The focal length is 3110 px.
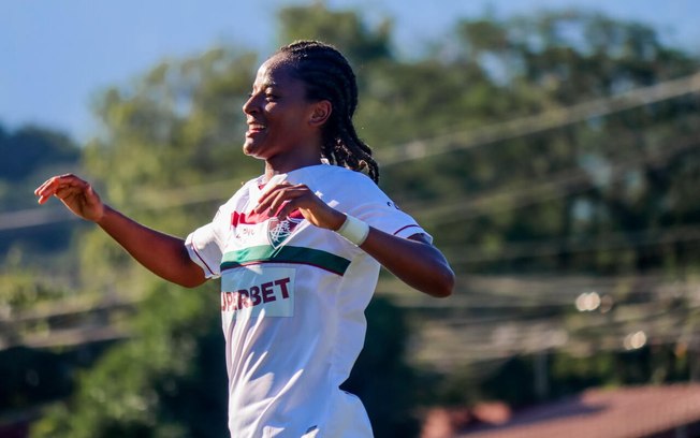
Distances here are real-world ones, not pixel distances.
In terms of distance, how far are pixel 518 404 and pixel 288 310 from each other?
46.0 m

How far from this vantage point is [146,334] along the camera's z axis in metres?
36.4

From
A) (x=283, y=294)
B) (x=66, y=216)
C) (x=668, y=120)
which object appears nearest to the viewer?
(x=283, y=294)

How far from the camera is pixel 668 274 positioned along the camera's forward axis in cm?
6406

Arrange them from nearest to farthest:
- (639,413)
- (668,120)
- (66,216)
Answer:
(639,413)
(66,216)
(668,120)

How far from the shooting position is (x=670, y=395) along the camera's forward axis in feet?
132

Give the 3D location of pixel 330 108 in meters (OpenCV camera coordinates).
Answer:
(-0.05, -0.30, 8.58)

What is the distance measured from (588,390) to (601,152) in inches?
727

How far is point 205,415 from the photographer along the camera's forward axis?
34.7 meters

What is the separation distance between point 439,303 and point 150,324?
66.1 feet

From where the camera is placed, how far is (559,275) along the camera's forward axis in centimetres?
6506

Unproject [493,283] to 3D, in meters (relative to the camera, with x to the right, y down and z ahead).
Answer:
(2.60, 1.18, 56.44)

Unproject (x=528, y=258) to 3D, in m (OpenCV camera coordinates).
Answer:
(3.96, 0.87, 68.94)

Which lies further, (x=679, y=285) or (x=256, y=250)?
(x=679, y=285)

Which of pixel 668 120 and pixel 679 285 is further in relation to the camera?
pixel 668 120

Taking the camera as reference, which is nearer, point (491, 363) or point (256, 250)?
point (256, 250)

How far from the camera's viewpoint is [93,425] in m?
34.9

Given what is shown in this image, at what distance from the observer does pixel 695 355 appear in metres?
45.2

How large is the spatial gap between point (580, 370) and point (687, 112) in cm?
1278

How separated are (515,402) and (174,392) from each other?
19.8 m

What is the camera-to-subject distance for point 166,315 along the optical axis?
35969 mm

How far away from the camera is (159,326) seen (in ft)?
118

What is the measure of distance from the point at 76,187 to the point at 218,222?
43 cm
